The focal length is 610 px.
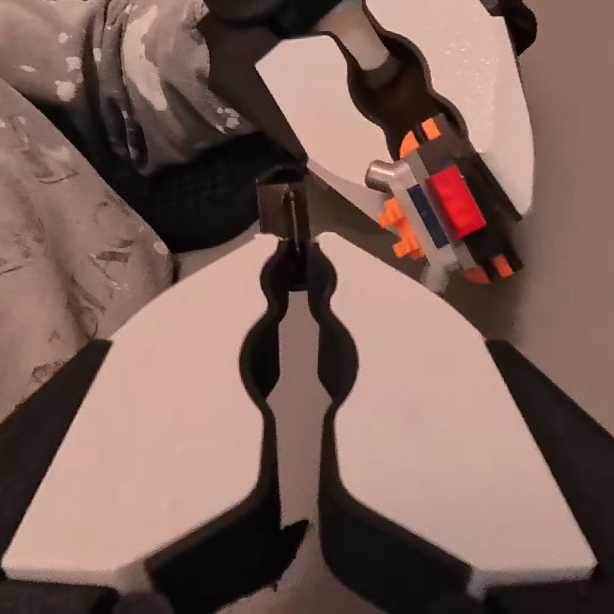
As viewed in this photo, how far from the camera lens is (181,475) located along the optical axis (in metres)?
0.074

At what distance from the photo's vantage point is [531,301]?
210 millimetres

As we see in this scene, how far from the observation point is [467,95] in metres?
0.168

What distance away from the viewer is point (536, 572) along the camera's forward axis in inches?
2.56

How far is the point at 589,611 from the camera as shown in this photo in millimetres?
62

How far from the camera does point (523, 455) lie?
0.078 metres

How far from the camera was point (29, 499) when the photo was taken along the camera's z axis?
7.1 centimetres
